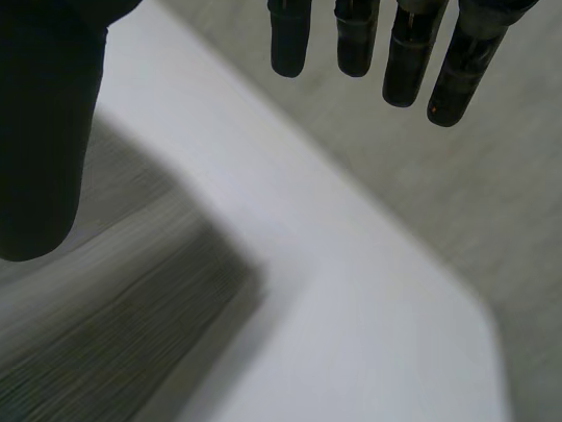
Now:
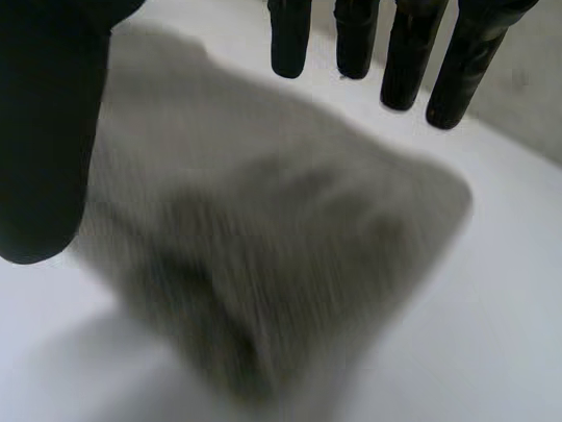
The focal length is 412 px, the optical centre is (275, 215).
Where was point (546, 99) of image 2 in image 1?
[331, 104]
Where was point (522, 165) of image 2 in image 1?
[298, 160]
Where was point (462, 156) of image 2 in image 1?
[237, 144]
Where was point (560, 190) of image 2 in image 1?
[323, 188]
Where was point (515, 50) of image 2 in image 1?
[311, 53]
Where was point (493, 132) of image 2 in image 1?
[285, 126]
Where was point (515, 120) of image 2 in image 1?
[306, 118]
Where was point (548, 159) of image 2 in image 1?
[327, 159]
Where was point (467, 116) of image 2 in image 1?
[267, 106]
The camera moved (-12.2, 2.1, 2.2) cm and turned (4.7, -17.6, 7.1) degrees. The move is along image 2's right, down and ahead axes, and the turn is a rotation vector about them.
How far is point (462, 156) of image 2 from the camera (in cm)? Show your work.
Same point in image 1: (237, 144)
Lens distortion: small
Corrected for the turn = (237, 144) rotated by (-4.7, 17.6, -7.1) degrees = (358, 175)
Shift in x = 358 - 462 = -104 px
Pixels from centre = 358 - 275 = 83 px
Depth = (focal length * move right - pixels from centre * move ahead) / shift = (412 * (-12.2) - 83 * 2.2) / (-104) = (-5026.4 - 182.6) / (-104) = -5209 / (-104) = 50.1 cm
